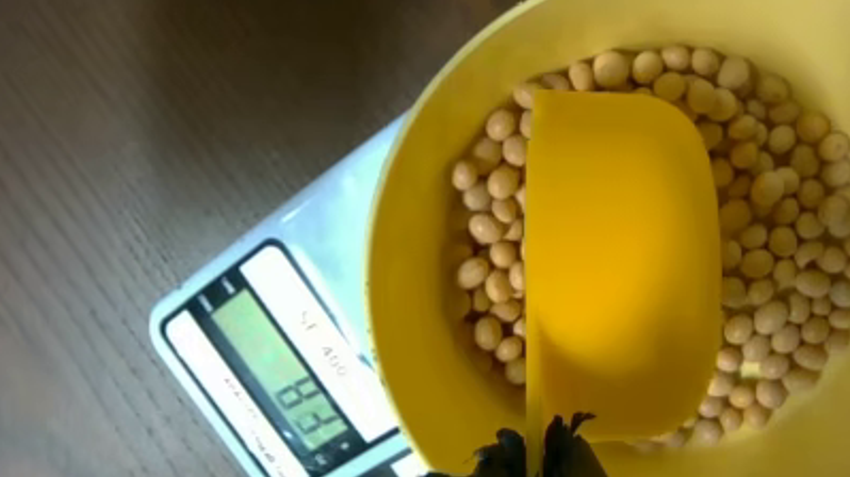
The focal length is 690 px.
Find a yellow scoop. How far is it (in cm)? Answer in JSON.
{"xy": [618, 262], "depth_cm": 12.1}
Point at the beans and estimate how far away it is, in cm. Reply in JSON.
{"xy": [791, 188], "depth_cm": 15.4}
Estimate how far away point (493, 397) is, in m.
0.161
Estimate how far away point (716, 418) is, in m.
0.168
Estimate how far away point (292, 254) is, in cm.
19.8
